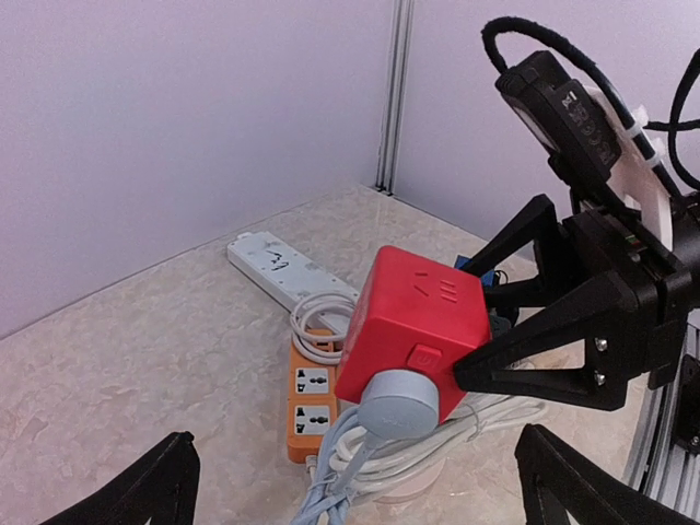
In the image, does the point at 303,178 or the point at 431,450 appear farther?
the point at 303,178

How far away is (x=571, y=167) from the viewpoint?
0.423 ft

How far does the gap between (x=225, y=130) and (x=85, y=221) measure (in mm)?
261

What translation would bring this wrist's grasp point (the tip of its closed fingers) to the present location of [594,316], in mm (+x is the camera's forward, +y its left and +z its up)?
(26, -87, 31)

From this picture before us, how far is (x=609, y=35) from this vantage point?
455mm

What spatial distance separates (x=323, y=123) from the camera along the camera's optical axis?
0.721 meters

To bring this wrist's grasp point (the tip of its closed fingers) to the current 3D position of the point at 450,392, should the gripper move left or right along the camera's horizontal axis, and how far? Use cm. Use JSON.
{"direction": "right", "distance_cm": 4.4}

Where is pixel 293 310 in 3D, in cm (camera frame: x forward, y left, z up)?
(50.2, 7.6, -6.1)

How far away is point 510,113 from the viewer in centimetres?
65.5

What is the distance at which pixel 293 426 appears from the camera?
342mm

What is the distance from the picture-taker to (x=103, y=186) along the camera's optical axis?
18.14 inches

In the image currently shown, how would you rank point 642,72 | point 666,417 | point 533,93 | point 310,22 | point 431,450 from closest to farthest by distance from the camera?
point 533,93, point 431,450, point 666,417, point 642,72, point 310,22

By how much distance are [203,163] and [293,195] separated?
21.8 cm

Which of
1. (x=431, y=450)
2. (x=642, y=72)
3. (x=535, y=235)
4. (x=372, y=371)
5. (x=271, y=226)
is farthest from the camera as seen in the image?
(x=271, y=226)

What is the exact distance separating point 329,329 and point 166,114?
38.2 centimetres

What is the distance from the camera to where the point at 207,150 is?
56.6 centimetres

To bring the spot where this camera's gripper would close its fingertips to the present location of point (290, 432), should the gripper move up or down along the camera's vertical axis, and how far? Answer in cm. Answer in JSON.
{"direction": "down", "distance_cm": 10.8}

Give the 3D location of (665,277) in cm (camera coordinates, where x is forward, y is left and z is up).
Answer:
(11.0, -11.6, -0.5)

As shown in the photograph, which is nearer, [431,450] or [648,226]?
[648,226]

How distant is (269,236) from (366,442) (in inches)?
18.68

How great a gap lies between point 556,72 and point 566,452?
12.4 cm

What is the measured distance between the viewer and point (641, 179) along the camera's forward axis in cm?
12.4

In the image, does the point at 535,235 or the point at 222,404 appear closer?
the point at 535,235

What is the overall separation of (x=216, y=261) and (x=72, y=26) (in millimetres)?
419

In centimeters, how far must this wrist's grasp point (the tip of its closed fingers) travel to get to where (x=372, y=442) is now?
9.6

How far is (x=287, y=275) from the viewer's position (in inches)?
20.99

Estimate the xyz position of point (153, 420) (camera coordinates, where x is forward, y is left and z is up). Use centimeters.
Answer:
(35.5, 21.3, -16.9)
